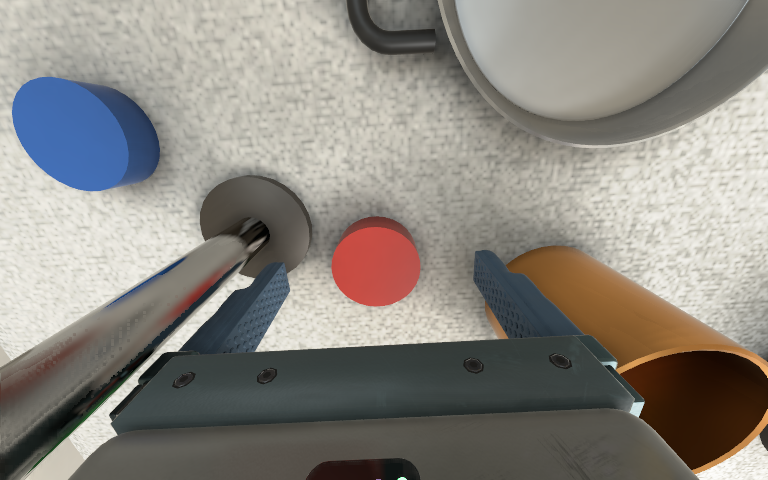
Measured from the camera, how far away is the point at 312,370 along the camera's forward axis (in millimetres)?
68

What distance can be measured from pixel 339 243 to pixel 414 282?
5.4 cm

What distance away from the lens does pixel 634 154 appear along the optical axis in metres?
0.168

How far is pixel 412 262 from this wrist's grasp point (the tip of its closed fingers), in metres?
0.022

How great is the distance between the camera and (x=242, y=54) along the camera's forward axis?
14.8 centimetres

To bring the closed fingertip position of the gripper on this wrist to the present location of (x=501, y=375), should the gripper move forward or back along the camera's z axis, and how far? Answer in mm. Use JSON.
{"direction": "back", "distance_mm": 100}

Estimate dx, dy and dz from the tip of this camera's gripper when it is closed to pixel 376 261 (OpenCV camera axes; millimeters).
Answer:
(-2, -5, 7)

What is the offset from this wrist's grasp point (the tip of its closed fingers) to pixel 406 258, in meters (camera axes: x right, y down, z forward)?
(0.016, -0.007, 0.006)

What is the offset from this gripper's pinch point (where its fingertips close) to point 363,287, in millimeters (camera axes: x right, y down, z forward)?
(-11, 12, 13)

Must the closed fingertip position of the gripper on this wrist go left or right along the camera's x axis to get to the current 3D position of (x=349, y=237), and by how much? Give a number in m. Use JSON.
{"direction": "left", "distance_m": 0.018}

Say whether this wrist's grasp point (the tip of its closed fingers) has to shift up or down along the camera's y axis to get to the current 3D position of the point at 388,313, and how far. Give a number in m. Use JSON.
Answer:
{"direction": "down", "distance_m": 0.038}

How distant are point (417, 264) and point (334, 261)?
0.052 metres

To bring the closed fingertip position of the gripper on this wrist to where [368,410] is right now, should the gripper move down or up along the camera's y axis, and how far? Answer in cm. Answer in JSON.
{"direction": "down", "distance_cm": 1.7}

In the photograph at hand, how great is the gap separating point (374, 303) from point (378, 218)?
0.056 meters

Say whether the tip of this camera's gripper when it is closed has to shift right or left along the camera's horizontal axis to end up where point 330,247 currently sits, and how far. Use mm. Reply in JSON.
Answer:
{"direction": "left", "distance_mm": 35}

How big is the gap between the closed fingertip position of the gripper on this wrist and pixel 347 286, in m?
0.027

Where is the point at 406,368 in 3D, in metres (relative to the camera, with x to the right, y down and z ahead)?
(0.005, 0.031, 0.066)

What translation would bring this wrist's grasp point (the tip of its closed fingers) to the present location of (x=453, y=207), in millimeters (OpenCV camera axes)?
(48, -40, 17)

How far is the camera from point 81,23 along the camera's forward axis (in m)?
0.143

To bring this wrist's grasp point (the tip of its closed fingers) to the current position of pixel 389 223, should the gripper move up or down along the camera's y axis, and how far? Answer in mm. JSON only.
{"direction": "up", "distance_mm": 29}
